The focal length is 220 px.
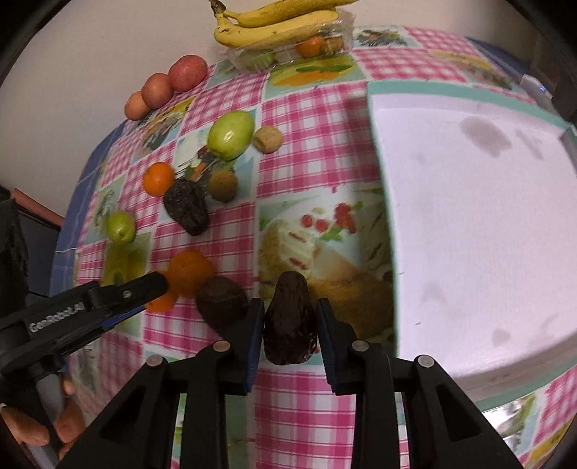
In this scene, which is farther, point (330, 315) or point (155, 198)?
point (155, 198)

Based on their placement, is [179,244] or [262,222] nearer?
[262,222]

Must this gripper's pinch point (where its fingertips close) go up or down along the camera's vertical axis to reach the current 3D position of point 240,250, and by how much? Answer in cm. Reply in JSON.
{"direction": "up", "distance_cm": 3.5}

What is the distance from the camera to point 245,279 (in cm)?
15.2

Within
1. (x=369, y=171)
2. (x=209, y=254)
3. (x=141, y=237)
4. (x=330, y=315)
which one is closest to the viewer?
(x=330, y=315)

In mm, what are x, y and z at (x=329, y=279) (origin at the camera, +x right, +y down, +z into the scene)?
(26, 20, 134)

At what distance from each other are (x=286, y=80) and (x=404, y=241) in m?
0.219

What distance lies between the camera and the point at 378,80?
0.415ft

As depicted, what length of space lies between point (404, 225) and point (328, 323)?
0.260ft

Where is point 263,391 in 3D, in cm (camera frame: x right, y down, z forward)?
(-1.6, 9.6, 12.4)

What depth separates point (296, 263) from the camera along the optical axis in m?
0.144

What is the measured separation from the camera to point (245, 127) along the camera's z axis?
16.7cm

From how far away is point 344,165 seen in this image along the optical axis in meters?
0.153

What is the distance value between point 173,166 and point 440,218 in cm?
26.8

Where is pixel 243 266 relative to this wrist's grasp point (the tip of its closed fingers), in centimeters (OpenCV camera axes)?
(-3.2, -2.3, 2.7)

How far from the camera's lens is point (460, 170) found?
117 mm

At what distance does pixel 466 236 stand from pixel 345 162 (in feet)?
0.334

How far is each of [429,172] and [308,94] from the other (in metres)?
0.139

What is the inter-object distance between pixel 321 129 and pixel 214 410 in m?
0.197

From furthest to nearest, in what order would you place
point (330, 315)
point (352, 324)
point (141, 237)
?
point (141, 237)
point (352, 324)
point (330, 315)

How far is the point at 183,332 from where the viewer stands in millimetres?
156

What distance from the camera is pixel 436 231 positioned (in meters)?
0.115

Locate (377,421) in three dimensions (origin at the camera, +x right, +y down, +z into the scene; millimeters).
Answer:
(24, 45, 41)

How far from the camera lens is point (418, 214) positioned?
4.79 inches

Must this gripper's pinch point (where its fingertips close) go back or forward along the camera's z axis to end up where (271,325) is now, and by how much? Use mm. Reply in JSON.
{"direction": "back", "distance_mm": 29}

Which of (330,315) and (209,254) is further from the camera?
(209,254)

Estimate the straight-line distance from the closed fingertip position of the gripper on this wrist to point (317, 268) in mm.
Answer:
31
